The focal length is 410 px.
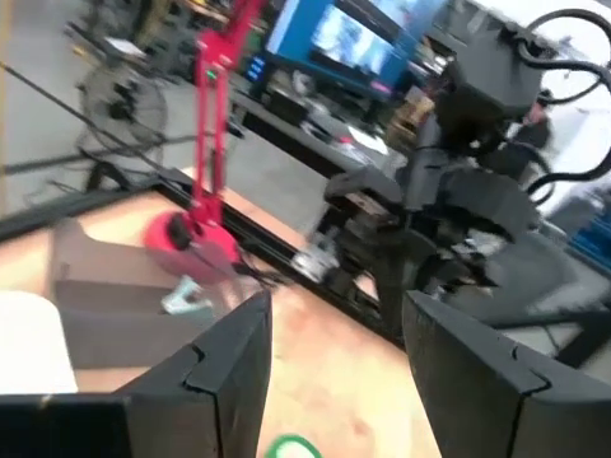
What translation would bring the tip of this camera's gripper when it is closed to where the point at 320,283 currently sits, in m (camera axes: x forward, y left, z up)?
(0.596, -0.017, -0.072)

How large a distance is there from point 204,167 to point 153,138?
2121mm

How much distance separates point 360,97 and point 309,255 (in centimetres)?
82.5

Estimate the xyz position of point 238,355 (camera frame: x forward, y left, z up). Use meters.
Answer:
(0.070, 0.011, -0.022)

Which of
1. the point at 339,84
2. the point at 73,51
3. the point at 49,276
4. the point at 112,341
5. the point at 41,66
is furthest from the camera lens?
the point at 73,51

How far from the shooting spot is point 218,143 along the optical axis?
57.6 cm

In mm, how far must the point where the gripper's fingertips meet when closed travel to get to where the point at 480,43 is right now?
272

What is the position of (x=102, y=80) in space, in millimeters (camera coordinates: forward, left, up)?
(2415, 1207, 880)

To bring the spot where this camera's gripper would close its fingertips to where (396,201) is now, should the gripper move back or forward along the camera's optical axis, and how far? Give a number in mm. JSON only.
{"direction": "forward", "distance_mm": 194}

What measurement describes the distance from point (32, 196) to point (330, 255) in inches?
67.84

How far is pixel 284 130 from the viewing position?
3.294 feet

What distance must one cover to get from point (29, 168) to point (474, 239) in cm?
231.0

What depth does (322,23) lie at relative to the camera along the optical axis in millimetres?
983

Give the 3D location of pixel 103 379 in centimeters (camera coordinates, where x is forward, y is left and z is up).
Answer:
(38.5, 19.3, -14.4)

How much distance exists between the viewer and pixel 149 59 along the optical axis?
174.47 inches

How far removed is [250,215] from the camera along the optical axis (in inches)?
32.29

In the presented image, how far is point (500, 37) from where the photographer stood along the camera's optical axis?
30.4cm

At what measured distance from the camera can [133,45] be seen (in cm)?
429.4

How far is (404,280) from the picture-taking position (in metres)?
0.32

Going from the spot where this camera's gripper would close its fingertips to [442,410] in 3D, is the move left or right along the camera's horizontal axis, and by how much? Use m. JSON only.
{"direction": "right", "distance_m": 0.020}

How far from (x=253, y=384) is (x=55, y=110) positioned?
3223mm

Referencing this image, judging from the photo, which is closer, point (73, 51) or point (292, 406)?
point (292, 406)

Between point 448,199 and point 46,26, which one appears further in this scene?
point 46,26

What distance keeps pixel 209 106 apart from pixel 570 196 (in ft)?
16.66

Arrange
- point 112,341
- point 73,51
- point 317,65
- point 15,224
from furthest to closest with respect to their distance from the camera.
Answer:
point 73,51 > point 317,65 > point 15,224 > point 112,341

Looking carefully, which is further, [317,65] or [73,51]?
[73,51]

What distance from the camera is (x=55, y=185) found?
80.31 inches
